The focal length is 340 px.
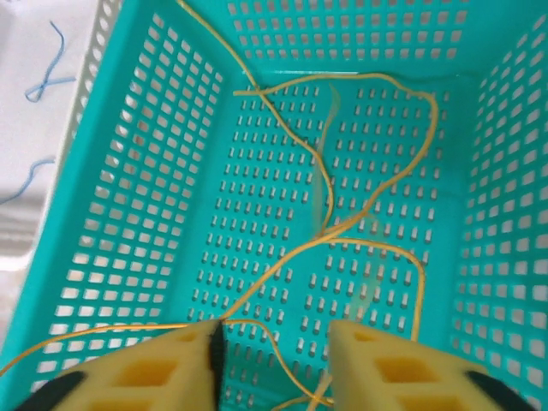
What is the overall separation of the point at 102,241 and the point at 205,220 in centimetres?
8.1

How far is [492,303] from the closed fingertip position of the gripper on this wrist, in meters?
0.129

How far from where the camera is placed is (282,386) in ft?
0.762

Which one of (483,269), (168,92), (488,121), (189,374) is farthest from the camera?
(168,92)

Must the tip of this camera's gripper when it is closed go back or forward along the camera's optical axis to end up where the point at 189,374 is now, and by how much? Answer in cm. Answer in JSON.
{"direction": "back", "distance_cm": 2.8}

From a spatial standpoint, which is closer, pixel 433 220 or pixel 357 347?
pixel 357 347

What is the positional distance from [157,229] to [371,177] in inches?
6.42

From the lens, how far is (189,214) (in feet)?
0.904

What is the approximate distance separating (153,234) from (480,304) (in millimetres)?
213

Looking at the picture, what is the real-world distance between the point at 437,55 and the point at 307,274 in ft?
0.599

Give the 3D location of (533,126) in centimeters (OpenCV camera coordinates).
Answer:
(12.3, -3.9, 15.8)

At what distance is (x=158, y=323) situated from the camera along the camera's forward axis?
10.20 inches

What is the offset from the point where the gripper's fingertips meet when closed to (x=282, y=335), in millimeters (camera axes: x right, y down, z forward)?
(5, 55, 147)

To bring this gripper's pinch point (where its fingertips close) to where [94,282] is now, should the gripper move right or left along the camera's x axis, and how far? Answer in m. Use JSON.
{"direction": "left", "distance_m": 0.115}

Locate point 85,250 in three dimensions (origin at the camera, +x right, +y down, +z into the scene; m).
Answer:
(-0.117, 0.025, 0.206)

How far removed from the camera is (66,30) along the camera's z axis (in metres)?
0.396

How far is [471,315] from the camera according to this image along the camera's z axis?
0.598 feet

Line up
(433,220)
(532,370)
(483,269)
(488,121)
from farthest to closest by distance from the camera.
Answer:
1. (433,220)
2. (488,121)
3. (483,269)
4. (532,370)

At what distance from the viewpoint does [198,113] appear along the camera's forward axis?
0.276 m

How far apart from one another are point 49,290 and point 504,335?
0.237 metres

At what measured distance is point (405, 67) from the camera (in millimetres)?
253

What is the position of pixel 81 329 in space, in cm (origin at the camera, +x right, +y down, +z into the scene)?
(-12.0, 7.5, 20.8)

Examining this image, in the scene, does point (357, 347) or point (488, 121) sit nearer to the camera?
point (357, 347)

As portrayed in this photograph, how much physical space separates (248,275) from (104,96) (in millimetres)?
157

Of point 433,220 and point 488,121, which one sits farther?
point 433,220

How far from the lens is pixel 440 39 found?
0.228 m

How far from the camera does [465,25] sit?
213 mm
